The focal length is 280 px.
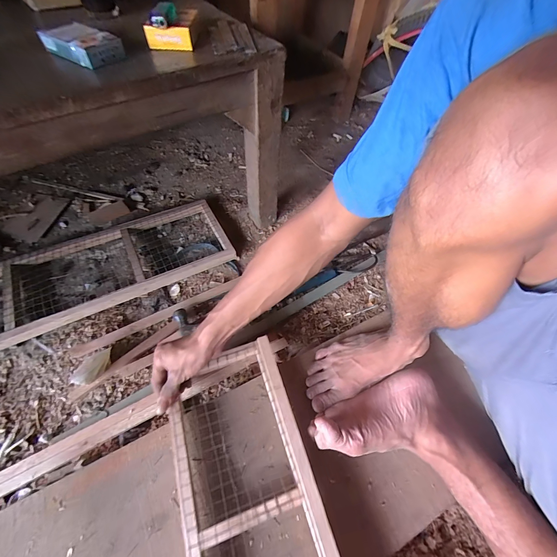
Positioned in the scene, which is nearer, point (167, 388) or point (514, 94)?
point (514, 94)

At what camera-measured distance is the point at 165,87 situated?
0.36 m

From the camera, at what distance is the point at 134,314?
22.97 inches

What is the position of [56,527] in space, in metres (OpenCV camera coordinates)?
(-0.282, 0.317, 0.360)

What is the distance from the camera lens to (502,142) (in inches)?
5.14

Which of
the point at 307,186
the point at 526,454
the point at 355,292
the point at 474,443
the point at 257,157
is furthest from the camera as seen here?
the point at 307,186

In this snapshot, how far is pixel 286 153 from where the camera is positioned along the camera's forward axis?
32.72 inches

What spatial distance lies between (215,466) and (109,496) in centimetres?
14.8

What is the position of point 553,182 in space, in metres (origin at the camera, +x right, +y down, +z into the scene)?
(0.122, -0.042, 0.125)

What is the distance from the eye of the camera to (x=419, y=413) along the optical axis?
1.296 feet

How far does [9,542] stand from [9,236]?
22.86 inches

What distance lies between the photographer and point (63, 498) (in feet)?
1.23

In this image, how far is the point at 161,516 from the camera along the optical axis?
0.37 meters

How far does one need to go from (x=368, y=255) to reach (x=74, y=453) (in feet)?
2.08

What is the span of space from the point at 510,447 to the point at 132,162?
1.00 metres

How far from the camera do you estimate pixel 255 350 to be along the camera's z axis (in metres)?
0.47

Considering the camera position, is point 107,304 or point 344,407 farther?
point 107,304

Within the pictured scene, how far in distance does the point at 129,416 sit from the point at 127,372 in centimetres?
7.6

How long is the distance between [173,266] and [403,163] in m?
0.48

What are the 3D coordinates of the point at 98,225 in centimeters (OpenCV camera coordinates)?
(-43.8, -12.9, 68.7)

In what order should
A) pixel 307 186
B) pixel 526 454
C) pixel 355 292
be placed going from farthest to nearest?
pixel 307 186, pixel 355 292, pixel 526 454

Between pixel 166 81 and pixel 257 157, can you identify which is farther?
pixel 257 157

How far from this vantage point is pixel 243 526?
1.124 feet
